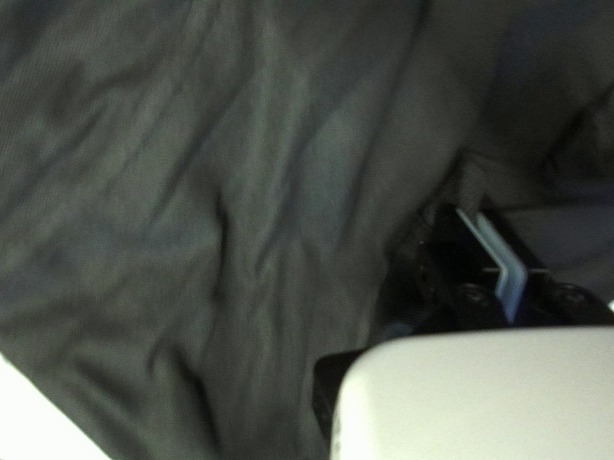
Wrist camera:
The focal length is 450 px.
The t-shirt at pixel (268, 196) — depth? 165 mm
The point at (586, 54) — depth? 199 mm
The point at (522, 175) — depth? 208 mm
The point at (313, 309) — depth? 188 mm
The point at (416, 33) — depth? 168 mm
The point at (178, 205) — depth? 155 mm
